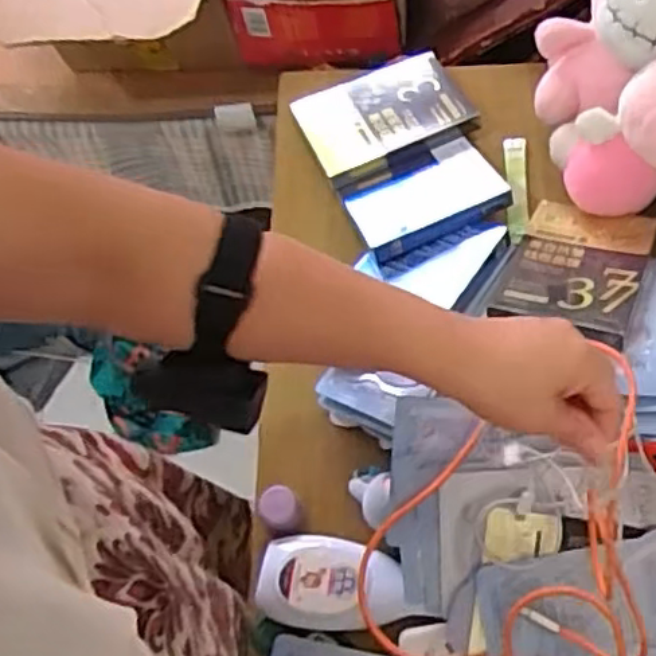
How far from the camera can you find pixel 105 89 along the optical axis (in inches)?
44.74

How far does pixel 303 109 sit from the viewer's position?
2.911ft

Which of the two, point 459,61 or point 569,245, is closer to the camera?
point 569,245

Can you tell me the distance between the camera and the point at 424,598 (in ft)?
2.284

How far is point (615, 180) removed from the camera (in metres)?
0.766

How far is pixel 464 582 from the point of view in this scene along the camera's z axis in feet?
2.237

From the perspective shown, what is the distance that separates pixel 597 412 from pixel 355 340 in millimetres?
154

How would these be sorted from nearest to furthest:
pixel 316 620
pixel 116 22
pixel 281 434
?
pixel 316 620, pixel 281 434, pixel 116 22

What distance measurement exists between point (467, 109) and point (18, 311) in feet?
1.833

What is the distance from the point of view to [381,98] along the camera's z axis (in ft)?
2.869

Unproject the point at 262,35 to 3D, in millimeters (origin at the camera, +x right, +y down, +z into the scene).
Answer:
(-81, -363, 996)

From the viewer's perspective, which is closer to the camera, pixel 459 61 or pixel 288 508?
pixel 288 508

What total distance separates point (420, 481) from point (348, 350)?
25.0cm

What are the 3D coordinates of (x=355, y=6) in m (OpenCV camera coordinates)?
(0.031, -0.386, 0.941)

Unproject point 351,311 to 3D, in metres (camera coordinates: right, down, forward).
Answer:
(0.014, -0.011, 0.459)

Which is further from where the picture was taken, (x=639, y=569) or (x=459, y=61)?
(x=459, y=61)

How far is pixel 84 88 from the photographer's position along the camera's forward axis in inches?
44.90

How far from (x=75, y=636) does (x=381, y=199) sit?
2.028 ft

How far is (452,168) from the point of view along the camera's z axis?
0.858 metres

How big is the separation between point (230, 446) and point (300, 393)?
24.41 inches

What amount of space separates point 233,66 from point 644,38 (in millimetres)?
570

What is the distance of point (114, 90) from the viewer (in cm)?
113.3

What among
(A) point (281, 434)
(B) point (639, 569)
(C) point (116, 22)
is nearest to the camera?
(B) point (639, 569)
